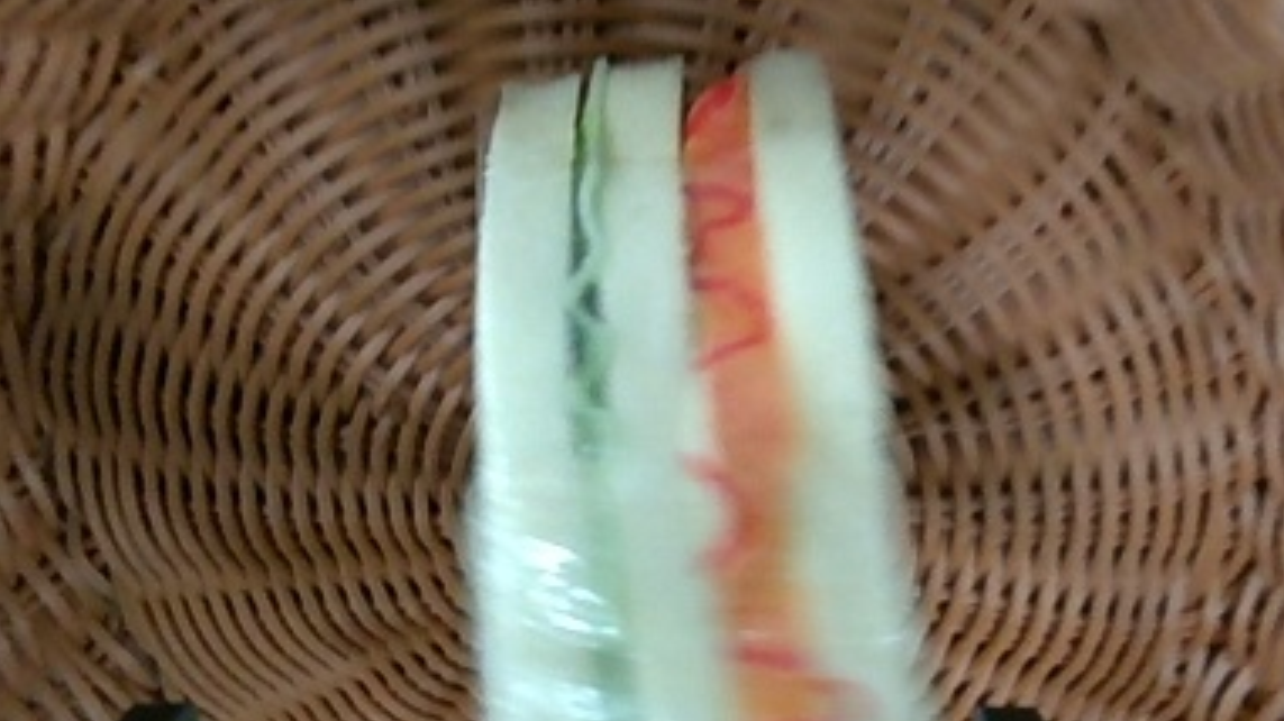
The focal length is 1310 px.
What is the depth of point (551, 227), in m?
0.17
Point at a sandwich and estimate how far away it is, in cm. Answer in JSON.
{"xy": [679, 490], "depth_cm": 16.2}
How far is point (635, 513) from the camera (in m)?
0.16
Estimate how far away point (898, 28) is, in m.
0.20
